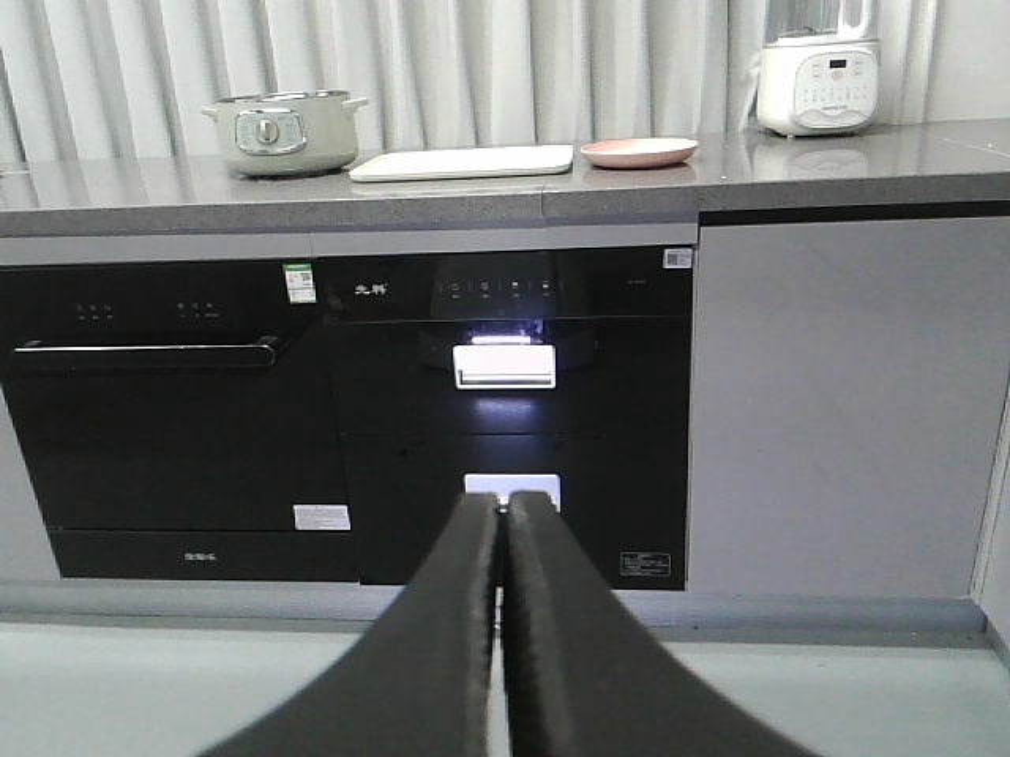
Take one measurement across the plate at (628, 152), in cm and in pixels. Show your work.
True size ≈ 18.1 cm
Endpoints: (581, 152), (693, 152)
Size in pixels = 693 − 581 = 112 px
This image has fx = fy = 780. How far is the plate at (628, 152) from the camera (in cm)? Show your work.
Depth = focal length × true size ÷ size in pixels = 780 × 18.1 ÷ 112 = 126.1 cm
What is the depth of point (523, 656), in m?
0.090
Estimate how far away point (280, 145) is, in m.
1.350
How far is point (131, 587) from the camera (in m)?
1.536
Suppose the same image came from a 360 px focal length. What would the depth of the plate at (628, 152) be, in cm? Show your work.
Depth = focal length × true size ÷ size in pixels = 360 × 18.1 ÷ 112 = 58.2 cm
